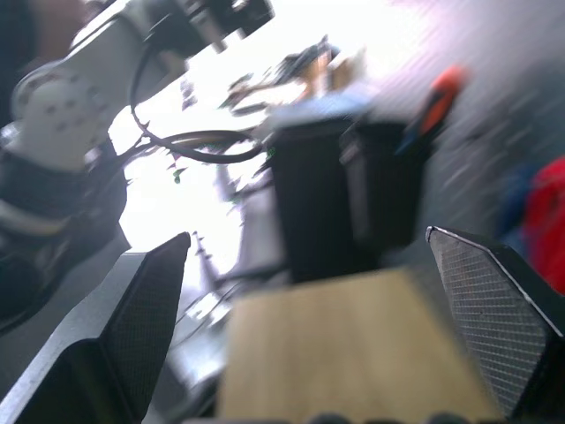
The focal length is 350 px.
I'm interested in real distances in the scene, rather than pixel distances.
Compute the norm of the vector from point [485, 363] to point [22, 98]. Reply in plain English.
That's roughly 27.1 centimetres.
nearer the camera? point [511, 179] or point [521, 329]
Reply in plain English.
Going with point [521, 329].
Please verify whether the lens is less than 40 centimetres from point [89, 114].
Yes
depth from camera for point [490, 315]
Reply in plain English.
Approximately 7.5 centimetres.
Find the distance between point [485, 363] and the camera. Reply in plain English.
Somewhere near 7.7 centimetres.
I need the actual distance from point [490, 315] to point [528, 392], not the on-screen one. Reply in plain English.
The distance is about 1.6 centimetres.
From where the camera stands, is point [22, 98] or point [528, 392] closer? Reply in plain English.
point [528, 392]
